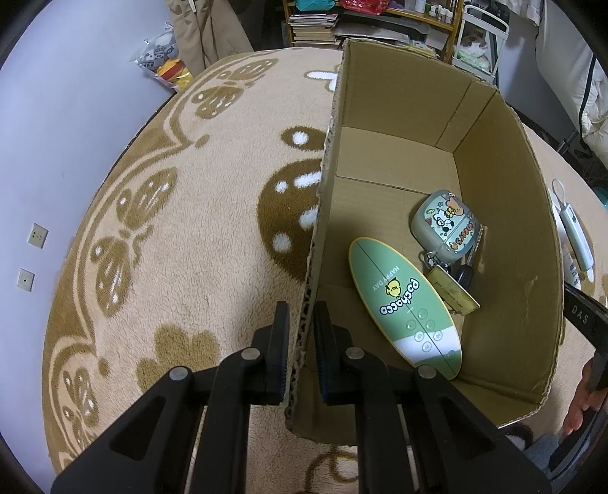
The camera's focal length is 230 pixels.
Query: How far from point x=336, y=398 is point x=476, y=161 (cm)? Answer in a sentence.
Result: Point x=476, y=161 and point x=336, y=398 sit about 22.5 cm from each other.
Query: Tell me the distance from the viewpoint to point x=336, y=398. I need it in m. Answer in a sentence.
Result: In camera coordinates, point x=336, y=398 has a depth of 0.062 m.
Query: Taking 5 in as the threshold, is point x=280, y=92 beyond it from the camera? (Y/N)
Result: Y.
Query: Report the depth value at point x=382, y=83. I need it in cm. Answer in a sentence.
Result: Point x=382, y=83 has a depth from the camera of 15.6 cm.
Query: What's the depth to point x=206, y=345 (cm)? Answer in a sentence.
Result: The estimated depth of point x=206, y=345 from the camera is 17.4 cm.
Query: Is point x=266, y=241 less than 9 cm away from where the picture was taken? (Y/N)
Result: N.
